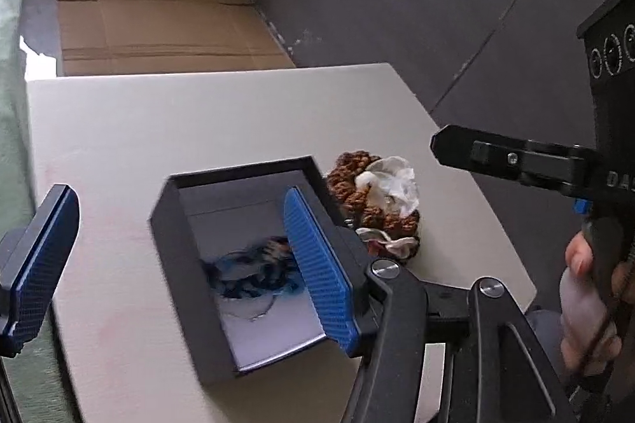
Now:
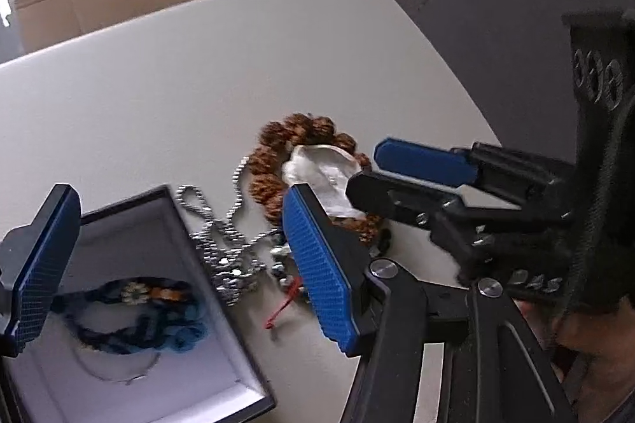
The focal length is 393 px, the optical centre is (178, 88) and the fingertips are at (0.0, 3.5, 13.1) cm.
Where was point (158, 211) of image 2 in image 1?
[299, 179]
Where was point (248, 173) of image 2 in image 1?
[332, 180]
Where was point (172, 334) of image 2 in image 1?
[290, 278]
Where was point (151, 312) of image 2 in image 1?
[274, 262]
